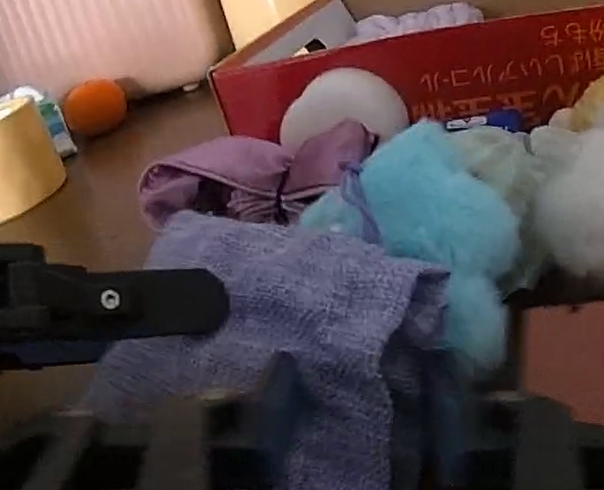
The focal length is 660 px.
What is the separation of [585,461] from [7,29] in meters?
0.739

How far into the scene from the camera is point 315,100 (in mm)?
317

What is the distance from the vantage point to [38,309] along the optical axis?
138 millimetres

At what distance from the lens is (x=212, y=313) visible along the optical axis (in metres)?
0.165

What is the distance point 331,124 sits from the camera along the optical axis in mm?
312

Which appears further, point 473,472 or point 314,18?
point 314,18

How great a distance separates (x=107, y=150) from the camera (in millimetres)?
578

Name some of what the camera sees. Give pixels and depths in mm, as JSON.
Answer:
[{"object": "red box", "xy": [537, 70], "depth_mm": 294}]

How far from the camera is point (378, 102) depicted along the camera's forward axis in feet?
1.011

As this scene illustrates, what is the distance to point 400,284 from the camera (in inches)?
5.60

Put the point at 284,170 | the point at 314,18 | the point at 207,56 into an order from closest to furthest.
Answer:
the point at 284,170
the point at 314,18
the point at 207,56

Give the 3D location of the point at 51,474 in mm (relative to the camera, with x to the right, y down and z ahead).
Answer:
(-34, 31, 80)

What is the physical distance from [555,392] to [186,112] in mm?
515

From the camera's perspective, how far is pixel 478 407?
0.350ft

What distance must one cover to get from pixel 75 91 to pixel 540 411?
61.5 cm

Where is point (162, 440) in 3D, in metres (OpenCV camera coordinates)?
(-0.021, 0.029, 0.092)

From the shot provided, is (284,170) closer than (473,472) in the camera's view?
No

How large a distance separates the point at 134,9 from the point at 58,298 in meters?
0.556
